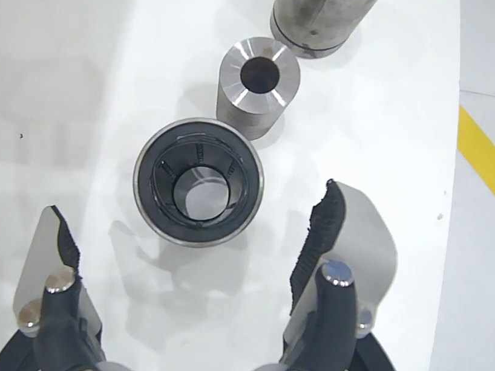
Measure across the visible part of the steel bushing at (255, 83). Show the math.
Real size ≈ 3.7 cm
Opposite edges: (221, 61), (288, 105)
Size in the image = √((288 − 221)² + (105 − 61)²) = 80 px
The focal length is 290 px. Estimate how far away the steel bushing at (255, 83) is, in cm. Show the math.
Depth = focal length × real size ÷ size in the image = 290 × 3.7 ÷ 80 = 13.4 cm
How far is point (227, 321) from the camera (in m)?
0.174
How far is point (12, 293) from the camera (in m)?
0.179
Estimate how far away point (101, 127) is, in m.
0.184
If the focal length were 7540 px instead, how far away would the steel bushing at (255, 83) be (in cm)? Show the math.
Depth = focal length × real size ÷ size in the image = 7540 × 3.7 ÷ 80 = 348.7 cm
